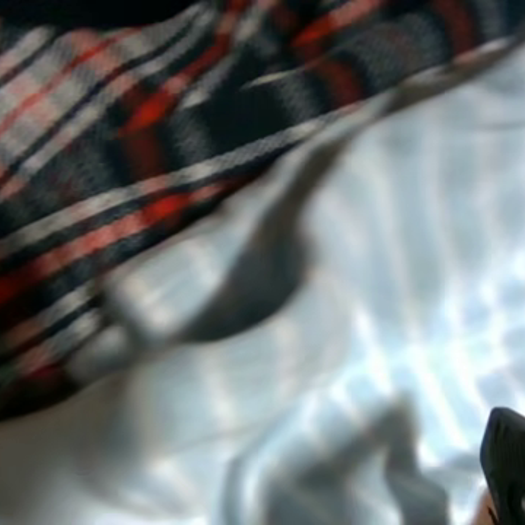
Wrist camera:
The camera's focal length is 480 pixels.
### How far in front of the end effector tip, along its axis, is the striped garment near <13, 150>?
Still 3.4 centimetres.

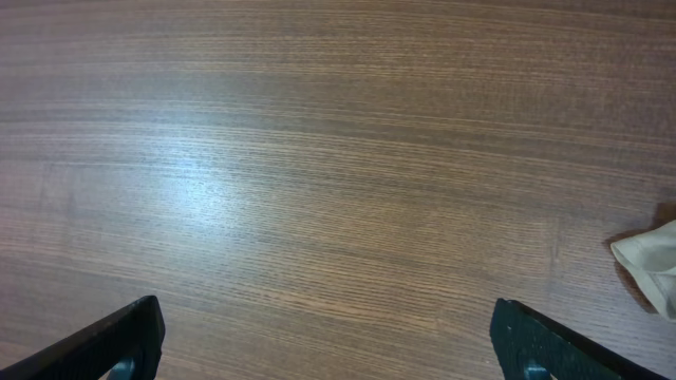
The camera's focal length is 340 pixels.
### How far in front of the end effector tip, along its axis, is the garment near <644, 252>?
Still 12.4 centimetres.

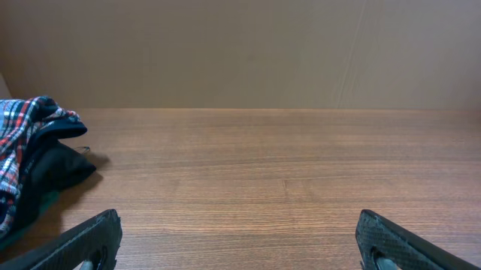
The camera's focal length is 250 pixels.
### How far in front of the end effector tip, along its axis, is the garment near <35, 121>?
Still 23.0 centimetres.

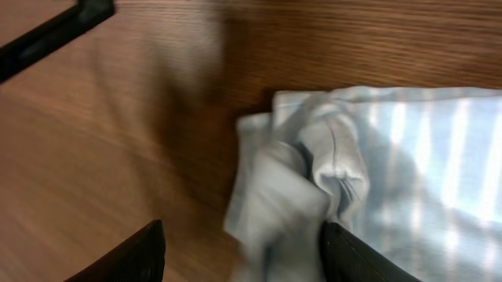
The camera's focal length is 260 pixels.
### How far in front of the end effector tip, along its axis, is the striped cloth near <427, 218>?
Still 1.6 centimetres.

